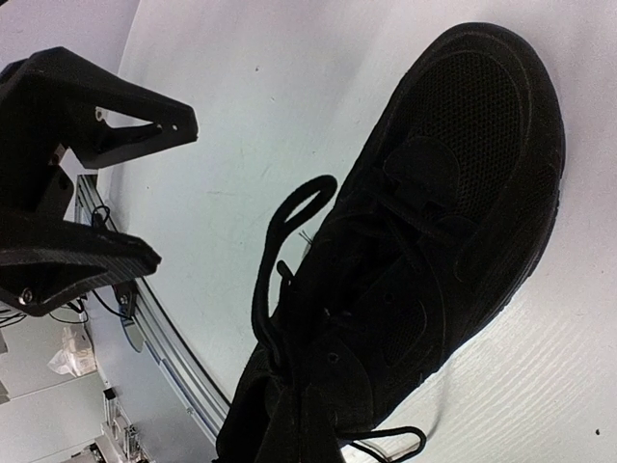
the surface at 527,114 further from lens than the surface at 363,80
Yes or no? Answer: No.
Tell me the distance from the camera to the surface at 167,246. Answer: 38.6 centimetres.
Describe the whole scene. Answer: A black lace-up shoe lies on a pale tabletop, with its laces loose. Black gripper fingers reach in from the left, and a metal rail, cables and other equipment are visible at the lower left.
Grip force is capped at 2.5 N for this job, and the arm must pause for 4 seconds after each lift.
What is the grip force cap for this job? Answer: The grip force is capped at 2.5 N.
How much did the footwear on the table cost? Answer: Can't tell from the photo.
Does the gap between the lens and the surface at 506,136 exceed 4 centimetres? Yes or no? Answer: Yes.
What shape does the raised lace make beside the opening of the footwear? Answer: It makes a long, narrow loop.
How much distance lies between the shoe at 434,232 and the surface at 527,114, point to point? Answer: 5.8 centimetres.
